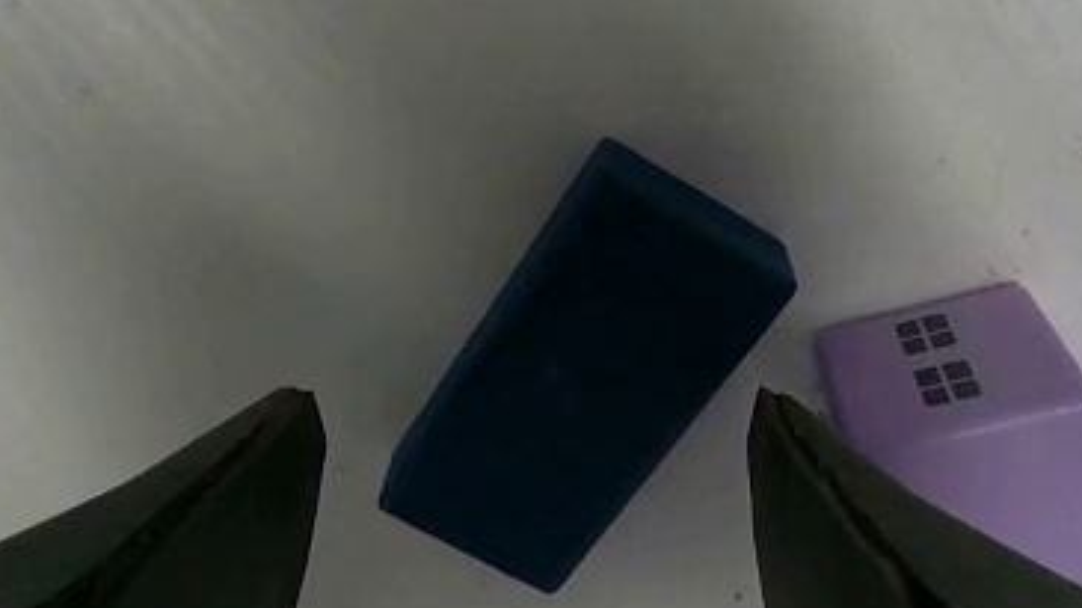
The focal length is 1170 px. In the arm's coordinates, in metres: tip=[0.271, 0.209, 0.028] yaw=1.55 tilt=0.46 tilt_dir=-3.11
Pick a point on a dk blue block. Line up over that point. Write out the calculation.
Dk blue block: at (588, 363)
Going straight down, the gripper lands at: (535, 403)
Gap right in the picture: about 0.007 m
Gap up in the picture: about 0.006 m
Picture right, in the arm's axes = (cos(yaw), sin(yaw)) = (cos(1.55), sin(1.55)) = (0.021, 1.000)
Picture up, in the arm's axes = (-sin(yaw), cos(yaw)) = (-1.000, 0.021)
Move = gap right * picture right + gap up * picture up = 0.007 * (0.021, 1.000) + 0.006 * (-1.000, 0.021) = (-0.006, 0.007) m
Target = tip + move = (0.271, 0.209) + (-0.006, 0.007) = (0.265, 0.216) m
Distance to move = sqrt((-0.006)^2 + 0.007^2) = 0.009 m
Lined up to begin with (within 0.02 m)? 0.009 < 0.02, so yes
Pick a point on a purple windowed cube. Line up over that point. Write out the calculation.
Purple windowed cube: at (967, 422)
Going straight down, the gripper lands at: (535, 403)
Gap right in the picture: about 0.051 m
Gap up in the picture: about 0.007 m
Picture right, in the arm's axes = (cos(yaw), sin(yaw)) = (cos(1.55), sin(1.55)) = (0.021, 1.000)
Picture up, in the arm's axes = (-sin(yaw), cos(yaw)) = (-1.000, 0.021)
Move = gap right * picture right + gap up * picture up = 0.051 * (0.021, 1.000) + 0.007 * (-1.000, 0.021) = (-0.006, 0.051) m
Target = tip + move = (0.271, 0.209) + (-0.006, 0.051) = (0.265, 0.260) m
Distance to move = sqrt((-0.006)^2 + 0.051^2) = 0.051 m
Lined up to begin with (within 0.02 m)? 0.051 >= 0.02, so no
